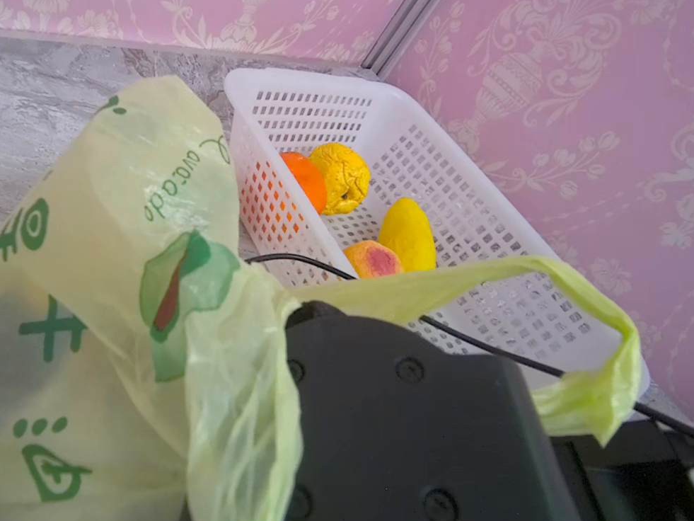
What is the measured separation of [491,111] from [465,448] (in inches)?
30.88

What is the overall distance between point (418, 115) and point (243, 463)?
525 millimetres

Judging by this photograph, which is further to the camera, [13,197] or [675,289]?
[675,289]

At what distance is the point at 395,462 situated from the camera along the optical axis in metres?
0.108

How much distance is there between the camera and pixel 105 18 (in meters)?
0.499

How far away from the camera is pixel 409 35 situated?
0.872m

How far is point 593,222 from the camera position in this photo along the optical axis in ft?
2.546

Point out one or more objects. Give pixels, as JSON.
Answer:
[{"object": "yellow-green plastic bag", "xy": [24, 320]}, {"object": "loose loop handle", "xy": [589, 386]}]

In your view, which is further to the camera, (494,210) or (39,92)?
(494,210)

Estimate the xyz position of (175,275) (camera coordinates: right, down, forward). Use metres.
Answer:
(-0.038, 0.003, 0.100)

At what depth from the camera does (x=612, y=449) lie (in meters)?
0.184

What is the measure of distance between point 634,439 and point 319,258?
199 millimetres

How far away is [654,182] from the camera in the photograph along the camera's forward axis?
2.384 ft

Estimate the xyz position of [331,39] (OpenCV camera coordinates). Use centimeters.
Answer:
(-3.0, -34.7, 79.6)

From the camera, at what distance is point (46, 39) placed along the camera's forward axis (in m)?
0.434

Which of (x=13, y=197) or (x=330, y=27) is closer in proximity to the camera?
(x=13, y=197)

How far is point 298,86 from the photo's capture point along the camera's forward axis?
0.454 m

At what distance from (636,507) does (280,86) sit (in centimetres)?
37.2
